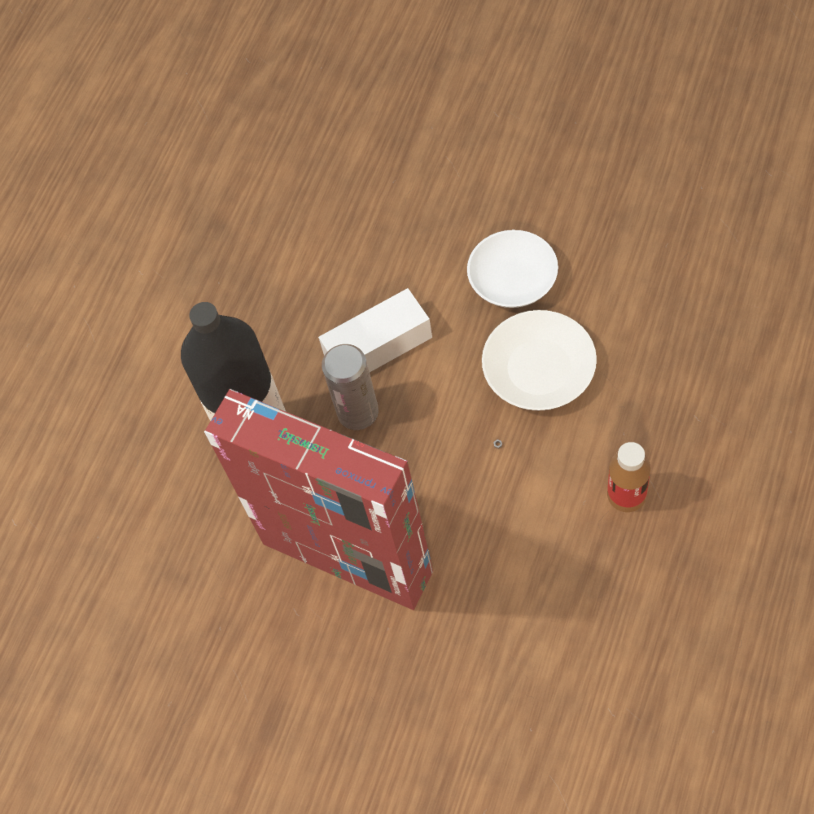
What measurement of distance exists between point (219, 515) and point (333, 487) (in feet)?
1.242

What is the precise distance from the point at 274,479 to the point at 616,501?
0.438 m

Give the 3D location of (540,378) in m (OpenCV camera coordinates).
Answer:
(0.168, -0.036, 1.732)

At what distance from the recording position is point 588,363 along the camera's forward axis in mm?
1719

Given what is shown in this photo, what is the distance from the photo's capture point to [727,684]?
153.8cm

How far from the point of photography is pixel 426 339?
5.825 feet

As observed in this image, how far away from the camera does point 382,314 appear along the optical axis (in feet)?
5.732

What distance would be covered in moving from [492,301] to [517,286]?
0.055 meters

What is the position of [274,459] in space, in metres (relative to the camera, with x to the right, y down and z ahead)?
(-0.132, 0.052, 1.369)

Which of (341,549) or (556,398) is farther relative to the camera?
(556,398)

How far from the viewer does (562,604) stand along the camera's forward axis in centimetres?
159.9

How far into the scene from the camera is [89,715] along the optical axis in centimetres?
159.5

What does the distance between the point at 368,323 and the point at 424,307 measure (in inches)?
3.77

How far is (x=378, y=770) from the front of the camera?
5.029ft

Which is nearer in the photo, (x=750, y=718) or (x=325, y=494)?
(x=325, y=494)

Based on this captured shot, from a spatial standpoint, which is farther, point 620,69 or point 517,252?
point 620,69

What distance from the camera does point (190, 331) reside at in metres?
1.498
